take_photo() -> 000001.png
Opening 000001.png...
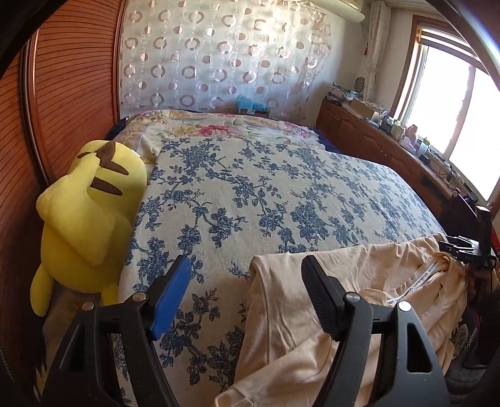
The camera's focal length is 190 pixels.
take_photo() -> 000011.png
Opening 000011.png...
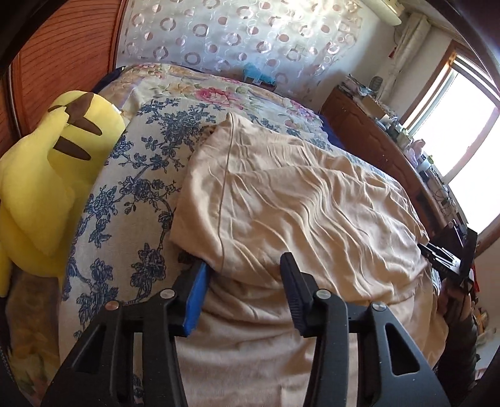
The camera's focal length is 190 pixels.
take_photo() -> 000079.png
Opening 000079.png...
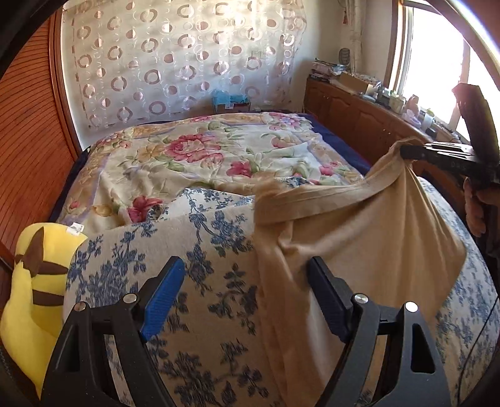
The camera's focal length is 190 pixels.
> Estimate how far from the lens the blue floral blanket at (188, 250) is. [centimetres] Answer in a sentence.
From where the picture was taken, the blue floral blanket at (188, 250) is about 17.3 cm away.
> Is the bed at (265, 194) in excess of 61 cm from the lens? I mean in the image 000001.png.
nope
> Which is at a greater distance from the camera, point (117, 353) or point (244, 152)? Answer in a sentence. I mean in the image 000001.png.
Comparing point (117, 353) with point (244, 152), the object at greater depth is point (244, 152).
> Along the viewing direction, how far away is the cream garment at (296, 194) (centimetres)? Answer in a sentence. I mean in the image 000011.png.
In camera coordinates, the cream garment at (296, 194) has a depth of 17.0 cm.
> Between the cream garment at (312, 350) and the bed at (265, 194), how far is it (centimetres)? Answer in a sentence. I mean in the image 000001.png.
Measured in 3D, the distance from the bed at (265, 194) to the cream garment at (312, 350) is 20.1 cm.
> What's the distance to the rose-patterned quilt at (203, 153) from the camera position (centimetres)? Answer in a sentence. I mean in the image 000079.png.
The rose-patterned quilt at (203, 153) appears at a camera distance of 78.5 cm.
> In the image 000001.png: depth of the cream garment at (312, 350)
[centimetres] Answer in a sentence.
Relative to the camera, the cream garment at (312, 350) sits at a depth of 10.1 cm.
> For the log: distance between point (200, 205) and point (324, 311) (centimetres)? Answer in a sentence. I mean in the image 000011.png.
The estimated distance from point (324, 311) to point (200, 205) is 10.0 cm.
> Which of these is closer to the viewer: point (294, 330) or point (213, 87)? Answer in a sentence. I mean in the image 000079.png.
Point (294, 330) and point (213, 87) differ in depth, and the closer of them is point (294, 330).
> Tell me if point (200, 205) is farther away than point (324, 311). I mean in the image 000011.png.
yep
